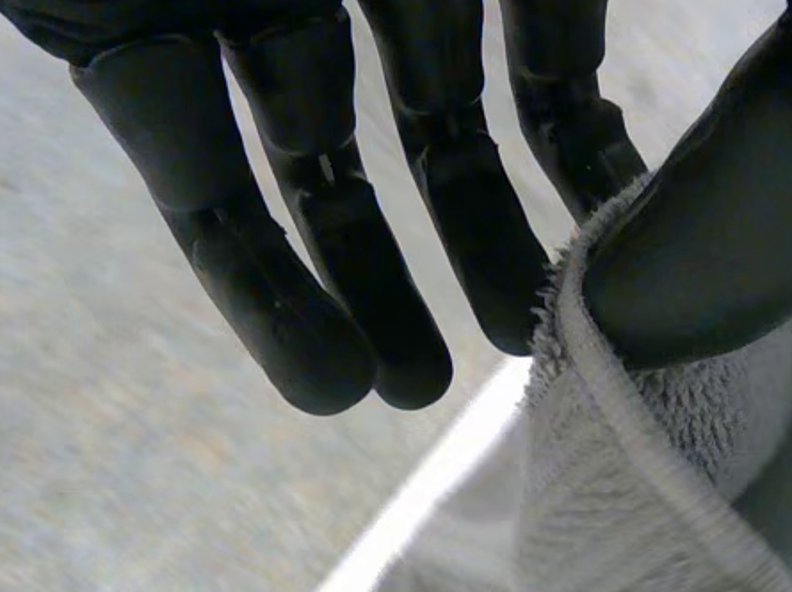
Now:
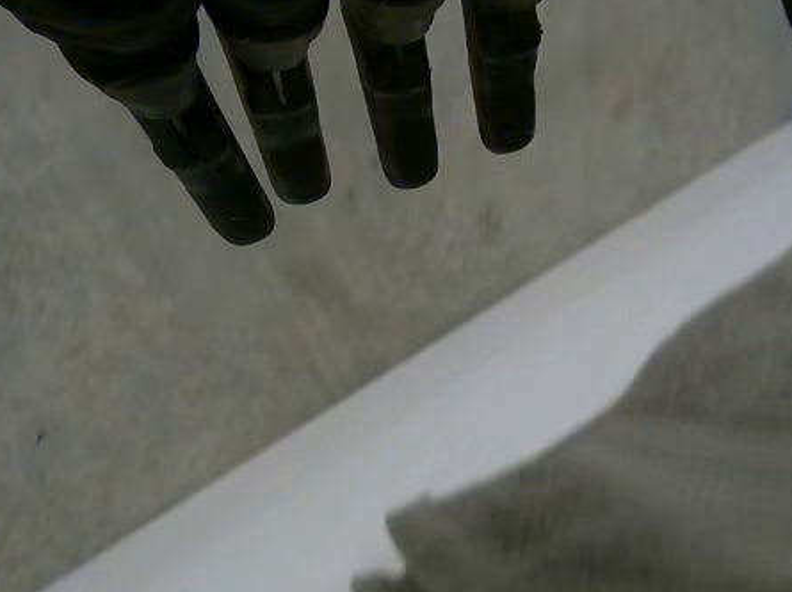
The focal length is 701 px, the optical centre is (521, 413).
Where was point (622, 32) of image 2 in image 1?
out of view
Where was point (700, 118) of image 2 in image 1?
out of view
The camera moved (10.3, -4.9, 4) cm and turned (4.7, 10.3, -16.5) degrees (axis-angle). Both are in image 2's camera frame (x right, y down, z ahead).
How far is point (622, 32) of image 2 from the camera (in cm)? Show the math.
In image 1: out of view, so can't triangulate
Depth: about 73.9 cm
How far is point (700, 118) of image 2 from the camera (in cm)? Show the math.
In image 1: out of view, so can't triangulate
Depth: about 80.4 cm
